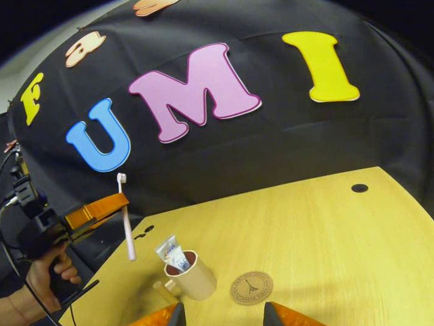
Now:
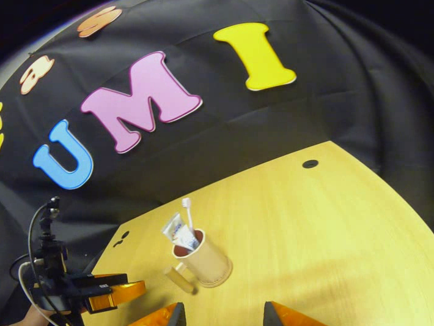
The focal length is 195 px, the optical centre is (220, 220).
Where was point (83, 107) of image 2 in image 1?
[131, 88]
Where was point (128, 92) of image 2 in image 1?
[183, 80]
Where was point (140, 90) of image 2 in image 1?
[197, 80]
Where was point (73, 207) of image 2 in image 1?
[99, 190]
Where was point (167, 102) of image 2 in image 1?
[224, 97]
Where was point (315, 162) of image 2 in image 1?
[365, 187]
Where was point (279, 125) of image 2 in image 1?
[334, 142]
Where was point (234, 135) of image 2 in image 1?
[287, 144]
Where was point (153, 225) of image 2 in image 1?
[182, 224]
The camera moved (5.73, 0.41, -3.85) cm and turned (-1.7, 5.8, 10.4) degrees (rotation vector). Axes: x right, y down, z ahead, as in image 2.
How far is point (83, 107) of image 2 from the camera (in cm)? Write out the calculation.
Same point in image 1: (131, 88)
Lens distortion: too large to triangulate
Depth by eye ≈ 46.7 cm
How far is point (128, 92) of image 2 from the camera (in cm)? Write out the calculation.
Same point in image 1: (183, 80)
Lens distortion: too large to triangulate
Depth by eye ≈ 46.2 cm
